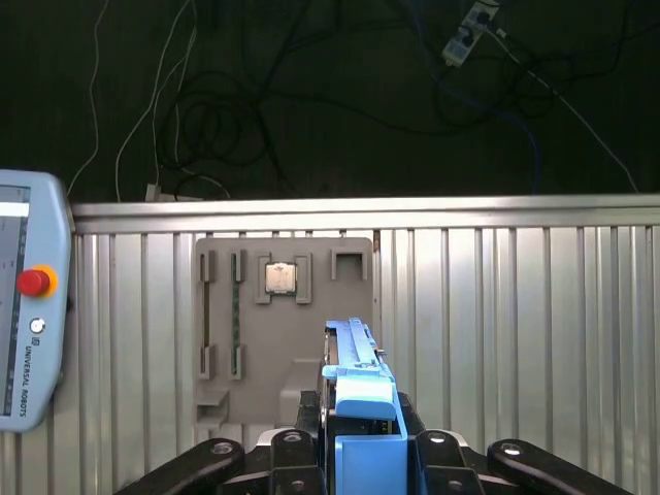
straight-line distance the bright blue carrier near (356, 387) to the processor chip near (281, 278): 13.6 inches
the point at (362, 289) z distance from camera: 18.9 inches
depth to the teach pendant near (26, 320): 17.9 inches
